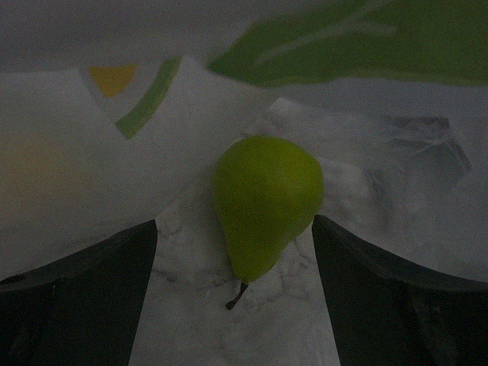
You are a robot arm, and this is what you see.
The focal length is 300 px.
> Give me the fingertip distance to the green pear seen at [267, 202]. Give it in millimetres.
About 30 mm
